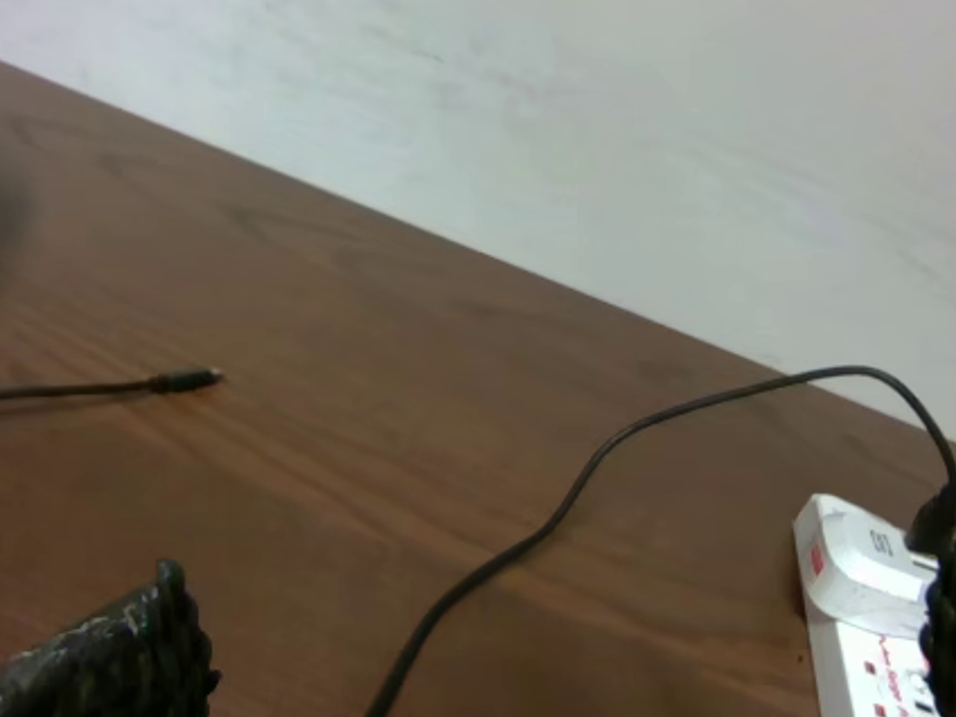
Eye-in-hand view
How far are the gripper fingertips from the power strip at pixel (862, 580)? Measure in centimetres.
27.3 centimeters
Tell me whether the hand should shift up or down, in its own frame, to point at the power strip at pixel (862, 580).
down
